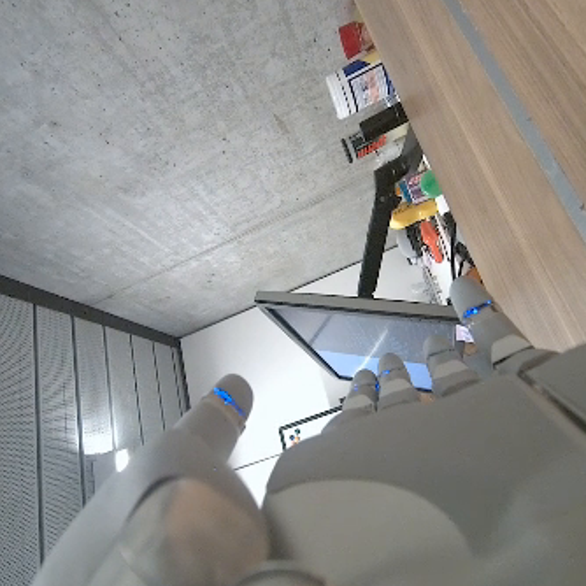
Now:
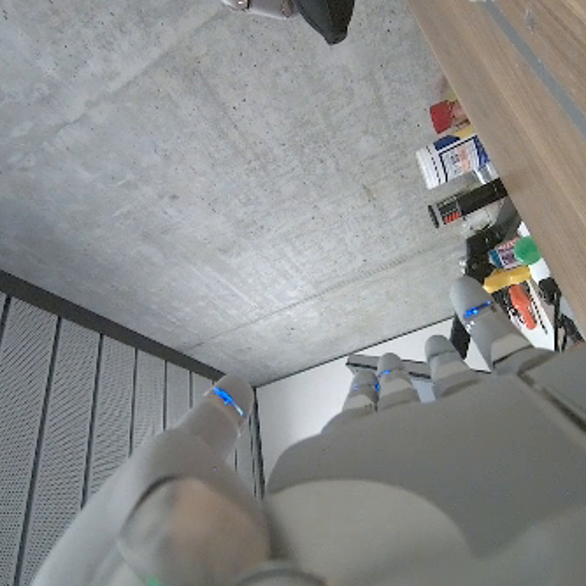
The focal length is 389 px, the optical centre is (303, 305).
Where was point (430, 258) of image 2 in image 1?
[348, 197]
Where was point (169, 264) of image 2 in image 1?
[61, 205]
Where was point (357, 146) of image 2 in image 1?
[265, 70]
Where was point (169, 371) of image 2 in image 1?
[77, 327]
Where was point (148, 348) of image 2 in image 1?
[49, 303]
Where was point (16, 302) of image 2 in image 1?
out of view
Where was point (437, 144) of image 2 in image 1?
[346, 70]
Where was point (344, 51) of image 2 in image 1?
out of view
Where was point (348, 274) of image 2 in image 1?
[266, 215]
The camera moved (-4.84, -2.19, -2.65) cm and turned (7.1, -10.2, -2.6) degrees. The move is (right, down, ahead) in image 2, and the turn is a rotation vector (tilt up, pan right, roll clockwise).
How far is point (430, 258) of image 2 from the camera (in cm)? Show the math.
In image 1: (348, 197)
Lens distortion: small, but non-square pixels can throw off triangulation
Depth ~ 185.9 cm
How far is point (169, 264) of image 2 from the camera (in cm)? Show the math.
In image 1: (61, 205)
Lens distortion: small, but non-square pixels can throw off triangulation
Depth ~ 157.4 cm
